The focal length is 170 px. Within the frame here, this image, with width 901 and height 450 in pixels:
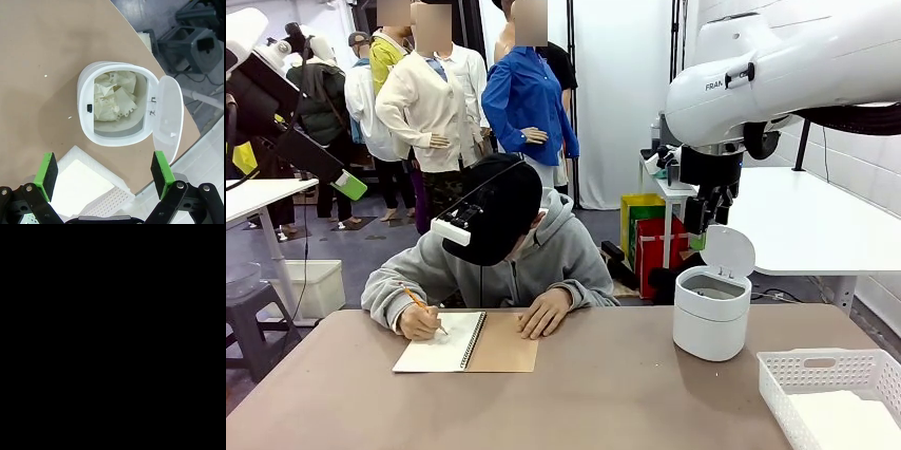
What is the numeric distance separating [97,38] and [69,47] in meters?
0.062

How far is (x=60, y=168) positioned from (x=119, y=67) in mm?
295

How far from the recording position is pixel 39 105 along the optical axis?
1.176 feet

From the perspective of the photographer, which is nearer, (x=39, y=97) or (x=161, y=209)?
(x=161, y=209)

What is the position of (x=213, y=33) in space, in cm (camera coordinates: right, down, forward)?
(66.2, -52.8, 89.9)

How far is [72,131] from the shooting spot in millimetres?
396

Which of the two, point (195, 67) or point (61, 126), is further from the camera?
point (195, 67)

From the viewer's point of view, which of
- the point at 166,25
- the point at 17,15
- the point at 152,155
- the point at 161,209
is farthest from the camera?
the point at 166,25

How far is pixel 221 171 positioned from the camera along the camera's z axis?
121.3cm

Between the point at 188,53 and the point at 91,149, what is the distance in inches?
34.67

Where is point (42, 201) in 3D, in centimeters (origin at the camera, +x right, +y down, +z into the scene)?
(-3.9, 4.9, 7.9)

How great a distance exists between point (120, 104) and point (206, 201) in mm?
276

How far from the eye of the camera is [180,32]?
1.156m

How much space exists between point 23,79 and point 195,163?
1.621 m

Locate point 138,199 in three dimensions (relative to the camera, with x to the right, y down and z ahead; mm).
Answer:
(269, 911, 1593)

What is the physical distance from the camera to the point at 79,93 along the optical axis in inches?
9.50

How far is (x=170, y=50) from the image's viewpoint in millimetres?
1127

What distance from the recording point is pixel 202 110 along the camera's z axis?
5.204 feet

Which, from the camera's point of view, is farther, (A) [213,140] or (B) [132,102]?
(A) [213,140]

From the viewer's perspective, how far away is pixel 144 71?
0.250m

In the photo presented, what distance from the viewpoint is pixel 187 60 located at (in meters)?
0.999

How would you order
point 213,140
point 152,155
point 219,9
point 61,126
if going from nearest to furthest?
point 61,126, point 152,155, point 219,9, point 213,140

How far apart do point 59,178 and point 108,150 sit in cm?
15.8
